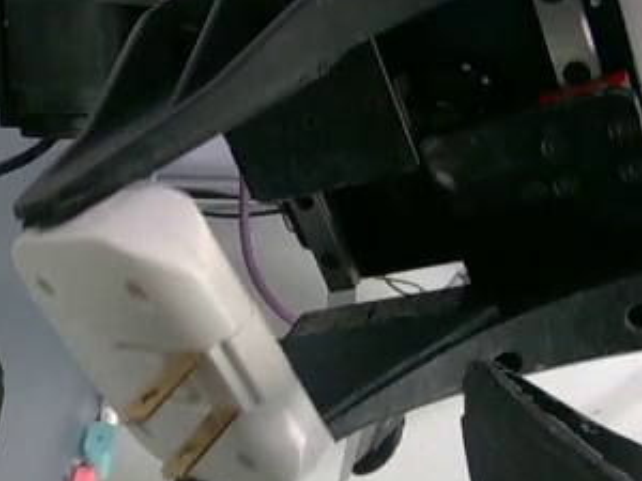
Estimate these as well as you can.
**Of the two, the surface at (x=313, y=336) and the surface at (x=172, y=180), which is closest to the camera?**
the surface at (x=313, y=336)

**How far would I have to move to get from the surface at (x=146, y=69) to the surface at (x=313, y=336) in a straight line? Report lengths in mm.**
78 mm

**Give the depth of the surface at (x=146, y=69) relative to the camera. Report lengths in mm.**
192 mm

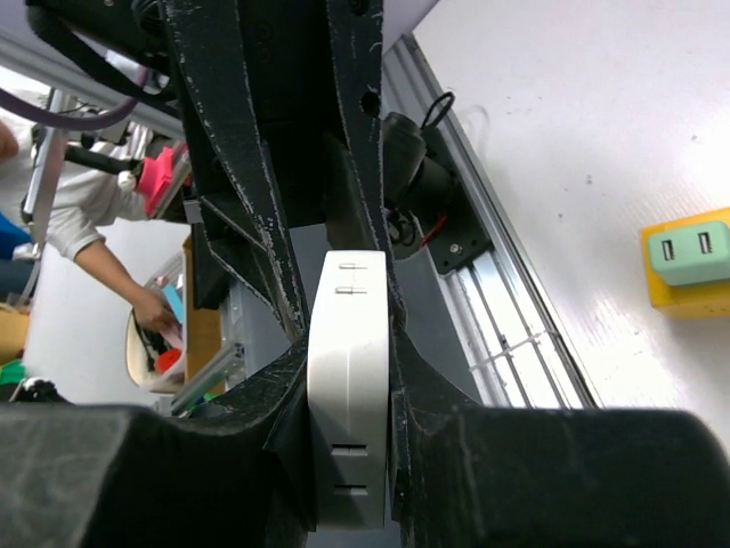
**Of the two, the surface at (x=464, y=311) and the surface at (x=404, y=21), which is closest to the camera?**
the surface at (x=464, y=311)

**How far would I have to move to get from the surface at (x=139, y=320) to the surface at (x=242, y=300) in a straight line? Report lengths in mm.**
579 mm

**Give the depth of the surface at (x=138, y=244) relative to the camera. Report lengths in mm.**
1781 mm

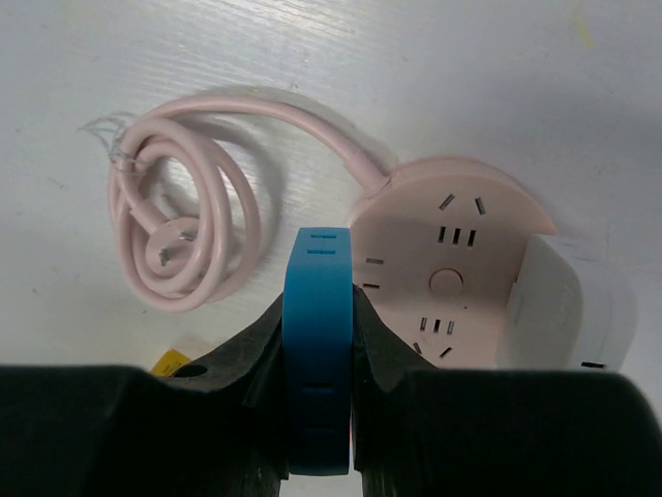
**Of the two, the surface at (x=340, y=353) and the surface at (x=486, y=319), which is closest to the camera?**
the surface at (x=340, y=353)

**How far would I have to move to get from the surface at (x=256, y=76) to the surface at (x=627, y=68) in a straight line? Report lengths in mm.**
156 mm

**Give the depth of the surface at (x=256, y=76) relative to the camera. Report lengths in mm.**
182 mm

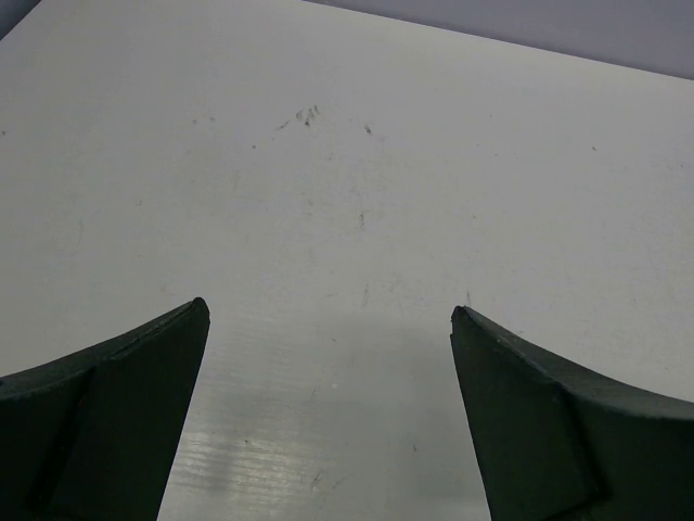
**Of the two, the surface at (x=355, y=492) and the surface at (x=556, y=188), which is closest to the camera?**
the surface at (x=355, y=492)

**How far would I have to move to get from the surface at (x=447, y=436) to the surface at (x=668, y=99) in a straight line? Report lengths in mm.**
427 mm

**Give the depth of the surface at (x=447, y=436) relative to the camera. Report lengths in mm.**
218 mm

